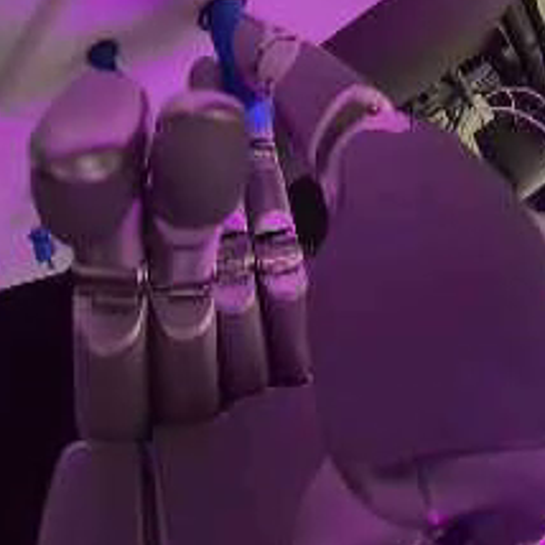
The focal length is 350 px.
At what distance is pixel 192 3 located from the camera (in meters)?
0.114

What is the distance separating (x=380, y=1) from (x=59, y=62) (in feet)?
0.636

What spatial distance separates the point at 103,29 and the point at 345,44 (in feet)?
0.600

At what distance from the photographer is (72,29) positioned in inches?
3.71

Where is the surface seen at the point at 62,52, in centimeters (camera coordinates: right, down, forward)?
(-7.8, -5.8, 10.0)

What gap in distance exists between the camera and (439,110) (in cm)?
131.3

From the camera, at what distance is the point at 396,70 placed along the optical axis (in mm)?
346

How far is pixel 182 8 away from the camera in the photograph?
0.375 ft

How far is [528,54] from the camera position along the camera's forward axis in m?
0.394

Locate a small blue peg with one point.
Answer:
(227,42)

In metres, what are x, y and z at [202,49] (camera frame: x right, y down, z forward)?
(-0.035, -0.081, 0.143)

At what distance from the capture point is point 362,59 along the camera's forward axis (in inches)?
10.59

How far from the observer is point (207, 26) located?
125 mm
